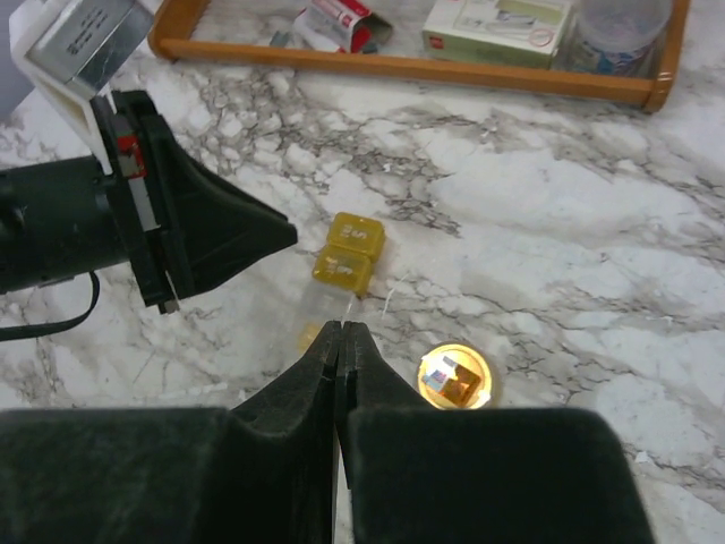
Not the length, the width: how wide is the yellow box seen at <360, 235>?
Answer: 2.8cm.
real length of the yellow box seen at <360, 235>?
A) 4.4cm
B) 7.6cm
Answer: A
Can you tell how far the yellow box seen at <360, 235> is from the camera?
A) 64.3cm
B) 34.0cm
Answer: B
